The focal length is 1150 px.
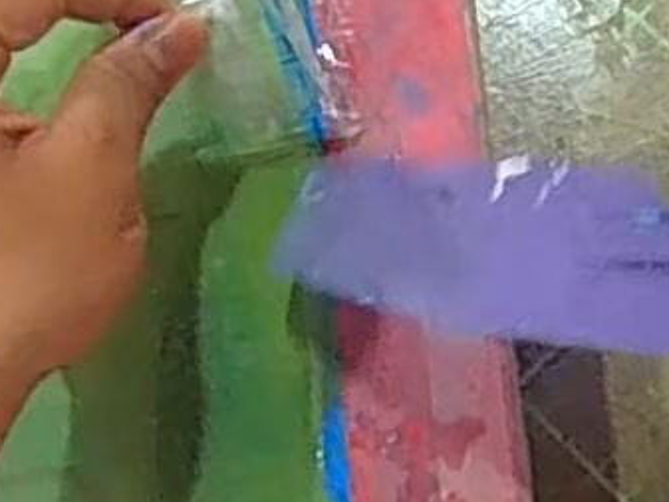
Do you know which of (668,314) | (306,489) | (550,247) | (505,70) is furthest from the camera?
(505,70)

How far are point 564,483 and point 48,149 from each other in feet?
0.498

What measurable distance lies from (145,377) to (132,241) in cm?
5.5

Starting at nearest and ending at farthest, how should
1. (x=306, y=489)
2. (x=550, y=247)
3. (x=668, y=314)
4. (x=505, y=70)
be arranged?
(x=668, y=314), (x=550, y=247), (x=306, y=489), (x=505, y=70)

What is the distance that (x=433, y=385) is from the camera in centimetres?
28.0

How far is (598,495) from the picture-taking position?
295mm

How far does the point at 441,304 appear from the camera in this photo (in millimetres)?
254

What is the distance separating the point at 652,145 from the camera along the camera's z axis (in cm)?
31.4

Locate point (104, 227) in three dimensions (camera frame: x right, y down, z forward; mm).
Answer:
(-46, -5, 247)

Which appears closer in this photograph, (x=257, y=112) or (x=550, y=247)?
(x=550, y=247)

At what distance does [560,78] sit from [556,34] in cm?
1.4

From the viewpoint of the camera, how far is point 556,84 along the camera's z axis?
1.064 feet

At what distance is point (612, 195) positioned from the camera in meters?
0.260

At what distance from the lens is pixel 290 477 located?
284mm

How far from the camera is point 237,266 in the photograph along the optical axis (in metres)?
0.296

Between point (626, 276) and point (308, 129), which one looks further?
point (308, 129)

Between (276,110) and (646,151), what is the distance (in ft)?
0.337

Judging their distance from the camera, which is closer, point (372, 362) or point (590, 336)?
point (590, 336)

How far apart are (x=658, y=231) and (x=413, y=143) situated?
0.237 feet

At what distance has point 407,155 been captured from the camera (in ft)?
0.958

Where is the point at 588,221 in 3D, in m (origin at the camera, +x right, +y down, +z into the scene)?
(0.058, -0.007, 0.258)

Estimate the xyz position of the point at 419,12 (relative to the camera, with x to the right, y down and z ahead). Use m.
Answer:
(0.023, -0.063, 0.305)

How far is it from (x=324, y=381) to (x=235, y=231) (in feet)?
0.147
